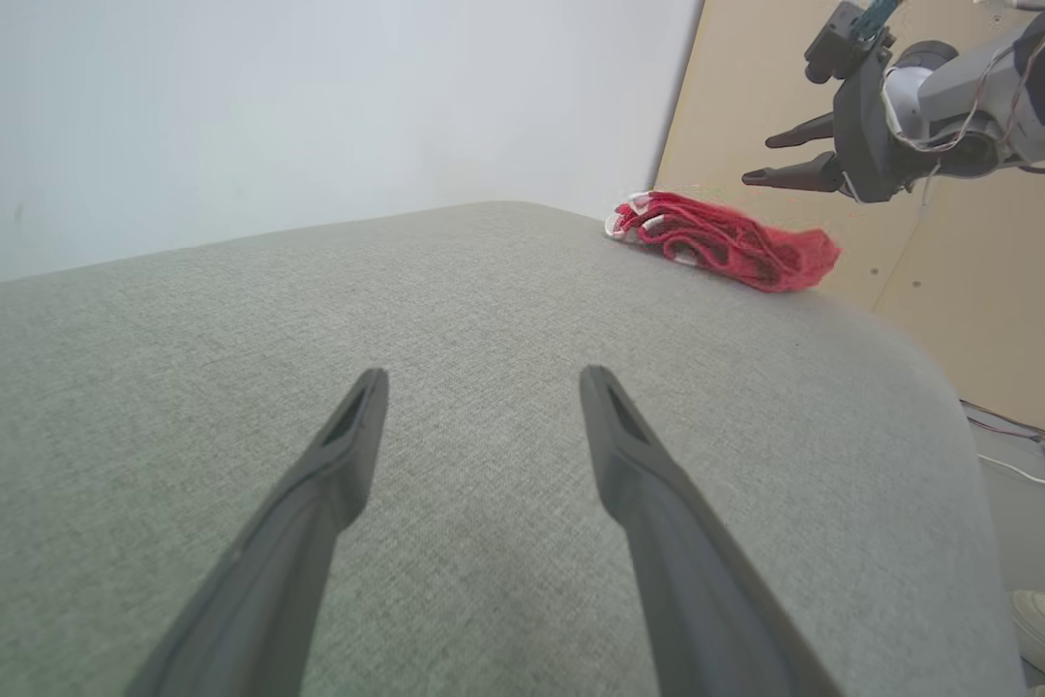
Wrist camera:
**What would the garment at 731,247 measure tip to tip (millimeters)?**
188 mm

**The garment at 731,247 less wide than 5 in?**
Yes

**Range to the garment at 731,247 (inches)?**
14.7 in

